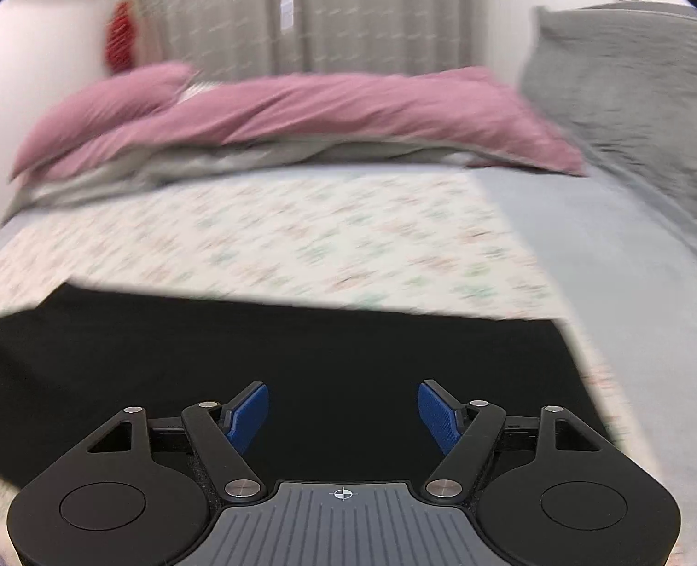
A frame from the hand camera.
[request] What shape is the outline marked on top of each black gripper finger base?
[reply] Round, roughly an oval
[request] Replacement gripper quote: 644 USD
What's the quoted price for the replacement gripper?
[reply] The quote is 644 USD.
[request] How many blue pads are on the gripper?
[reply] There are two blue pads on the gripper.
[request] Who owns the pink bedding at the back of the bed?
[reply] I can't tell who owns it from a photo.
[request] How far do you reckon the black pants @ (298, 355) is from the pink blanket @ (298, 111)? No need to be exact. Write numbers in words.
[reply] Five hundred eighty-two millimetres.
